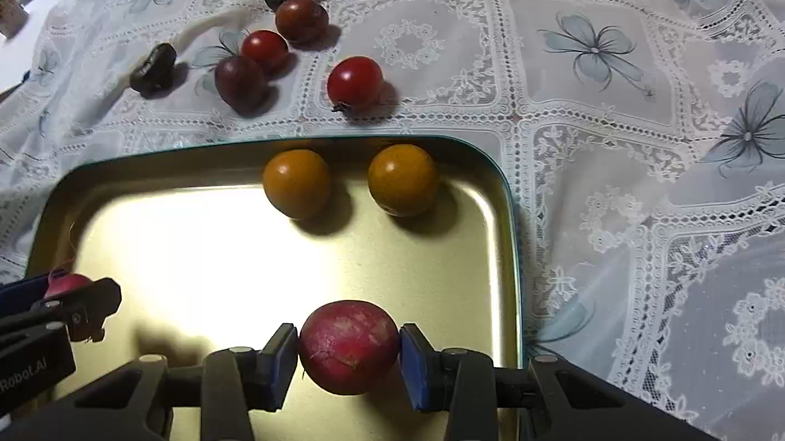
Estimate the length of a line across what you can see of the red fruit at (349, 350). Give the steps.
Actual size ≈ 3.1 cm
Endpoints: (349, 300), (349, 394)
Apparent size = 394 − 300 = 94 px
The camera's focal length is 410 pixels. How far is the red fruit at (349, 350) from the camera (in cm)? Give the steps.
Distance from the camera = focal length × actual size ÷ apparent size = 410 × 3.1 ÷ 94 = 13.5 cm
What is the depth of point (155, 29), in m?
0.322
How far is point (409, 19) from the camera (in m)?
0.273
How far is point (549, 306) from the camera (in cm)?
20.1
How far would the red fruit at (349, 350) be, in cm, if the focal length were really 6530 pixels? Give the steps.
Distance from the camera = focal length × actual size ÷ apparent size = 6530 × 3.1 ÷ 94 = 215.4 cm
